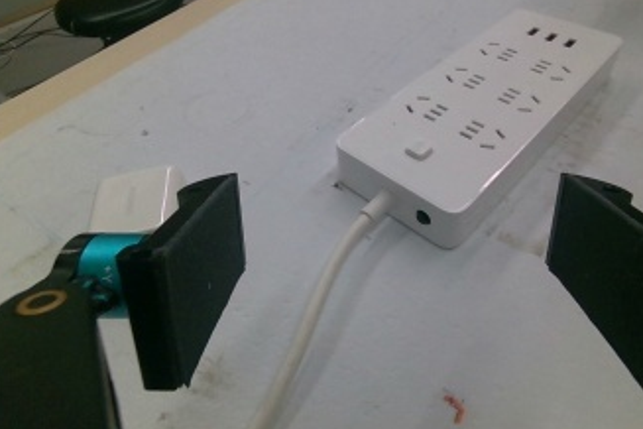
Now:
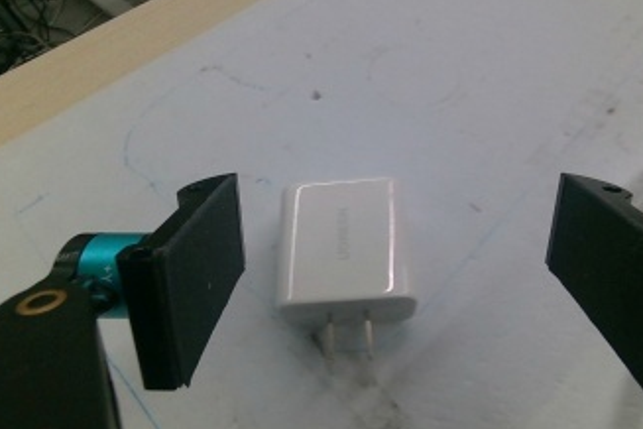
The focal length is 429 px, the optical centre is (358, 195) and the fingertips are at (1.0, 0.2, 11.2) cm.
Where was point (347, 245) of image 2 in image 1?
[131, 212]
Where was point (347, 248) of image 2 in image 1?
[130, 210]
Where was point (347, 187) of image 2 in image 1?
[137, 175]
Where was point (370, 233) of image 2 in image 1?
[148, 199]
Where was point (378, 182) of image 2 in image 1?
[161, 168]
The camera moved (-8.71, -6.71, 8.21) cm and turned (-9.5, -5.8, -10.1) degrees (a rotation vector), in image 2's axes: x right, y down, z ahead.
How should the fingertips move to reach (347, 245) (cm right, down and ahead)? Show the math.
In image 1: (131, 212)
Lens distortion: small
Corrected for the turn = (131, 212) rotated by (9.5, 5.8, 10.1) degrees = (188, 106)
Parallax in x = 188 - 347 = -159 px
Pixels from centre = 188 - 358 = -170 px
Depth = (focal length * move right - pixels from centre * move ahead) / parallax = (429 * (-8.71) - (-170) * 8.21) / (-159) = (-3736.59 - (-1395.7)) / (-159) = -2340.89 / (-159) = 14.7 cm
Right of the camera = (x - centre x) * depth / focal length = (347 - 358) * 14.7 / 429 = -0.4 cm
Down from the camera = (y - centre y) * depth / focal length = (245 - 195) * 14.7 / 429 = 1.7 cm
From the fingertips = (right, down, depth) - fingertips = (-0.4, 1.7, 14.7) - (1.0, 0.2, 11.2) = (-1.4, 1.5, 3.5) cm
If I closed now, would that point be between the fingertips? no
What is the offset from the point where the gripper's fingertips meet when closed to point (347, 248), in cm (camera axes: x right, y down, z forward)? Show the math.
In image 1: (130, 210)
Lens distortion: small
Corrected for the turn = (130, 210) rotated by (9.5, 5.8, 10.1) degrees = (187, 104)
Parallax in x = 187 - 347 = -160 px
Pixels from centre = 187 - 358 = -171 px
Depth = (focal length * move right - pixels from centre * move ahead) / parallax = (429 * (-8.71) - (-171) * 8.21) / (-160) = (-3736.59 - (-1403.91)) / (-160) = -2332.68 / (-160) = 14.6 cm
Right of the camera = (x - centre x) * depth / focal length = (347 - 358) * 14.6 / 429 = -0.4 cm
Down from the camera = (y - centre y) * depth / focal length = (248 - 195) * 14.6 / 429 = 1.8 cm
From the fingertips = (right, down, depth) - fingertips = (-0.4, 1.8, 14.6) - (1.0, 0.2, 11.2) = (-1.4, 1.6, 3.4) cm
If I closed now, would that point be between the fingertips? no
